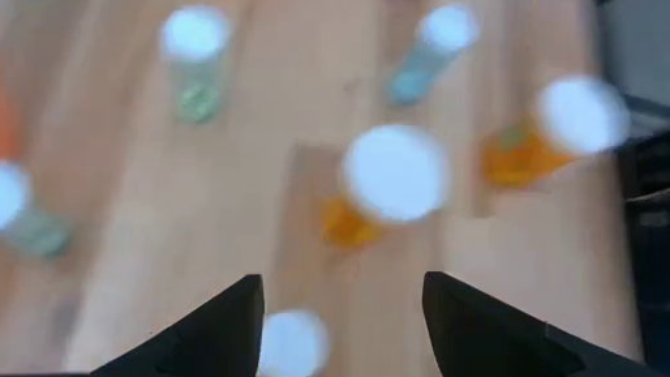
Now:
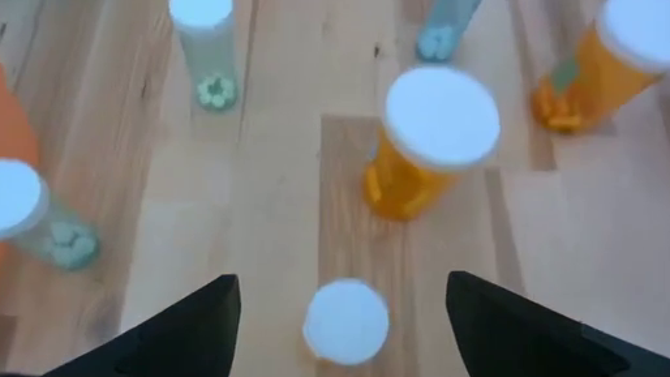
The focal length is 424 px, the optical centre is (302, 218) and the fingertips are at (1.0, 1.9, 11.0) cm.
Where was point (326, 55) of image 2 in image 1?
[307, 82]
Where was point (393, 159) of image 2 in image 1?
[350, 204]
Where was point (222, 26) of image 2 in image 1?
[213, 56]
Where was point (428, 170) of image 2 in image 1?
[377, 219]
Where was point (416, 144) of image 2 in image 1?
[370, 195]
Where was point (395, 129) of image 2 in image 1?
[355, 180]
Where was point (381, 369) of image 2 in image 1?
out of view
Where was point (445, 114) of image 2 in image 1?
[399, 174]
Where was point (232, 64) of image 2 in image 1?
[217, 76]
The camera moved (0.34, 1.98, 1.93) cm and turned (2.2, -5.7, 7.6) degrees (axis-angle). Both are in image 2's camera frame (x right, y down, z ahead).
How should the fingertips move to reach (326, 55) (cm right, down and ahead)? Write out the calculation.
Same point in image 1: (307, 82)
Lens distortion: small
Without the rotation = (307, 82) rotated by (-2.2, 5.7, -7.6) degrees = (332, 97)
Parallax in y = 97 − 55 = 42 px
Pixels from centre = 97 − 218 = -121 px
Depth = (focal length × move down − pixels from centre × move ahead) ÷ parallax = (424 × 1.98 − (-121) × 1.93) ÷ 42 = (839.52 − (-233.53)) ÷ 42 = 1073.05 ÷ 42 = 25.5 cm
Right of the camera = (x − centre x) × depth ÷ focal length = (326 − 302) × 25.5 ÷ 424 = 1.4 cm
Down from the camera = (y − centre y) × depth ÷ focal length = (55 − 218) × 25.5 ÷ 424 = -9.8 cm
From the fingertips = (right, down, depth) − fingertips = (1.4, -9.8, 25.5) − (1.0, 1.9, 11.0) = (0.4, -11.7, 14.5) cm
Between the fingers? no
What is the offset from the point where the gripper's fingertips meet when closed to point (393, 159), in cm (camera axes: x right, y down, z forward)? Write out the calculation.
Same point in image 1: (350, 204)
Lens distortion: small
Without the rotation = (350, 204) rotated by (-2.2, 5.7, -7.6) degrees = (392, 211)
Parallax in y = 211 − 159 = 52 px
Pixels from centre = 211 − 218 = -7 px
Depth = (focal length × move down − pixels from centre × move ahead) ÷ parallax = (424 × 1.98 − (-7) × 1.93) ÷ 52 = (839.52 − (-13.51)) ÷ 52 = 853.03 ÷ 52 = 16.4 cm
Right of the camera = (x − centre x) × depth ÷ focal length = (393 − 302) × 16.4 ÷ 424 = 3.5 cm
Down from the camera = (y − centre y) × depth ÷ focal length = (159 − 218) × 16.4 ÷ 424 = -2.3 cm
From the fingertips = (right, down, depth) − fingertips = (3.5, -2.3, 16.4) − (1.0, 1.9, 11.0) = (2.5, -4.2, 5.4) cm
Between the fingers? no
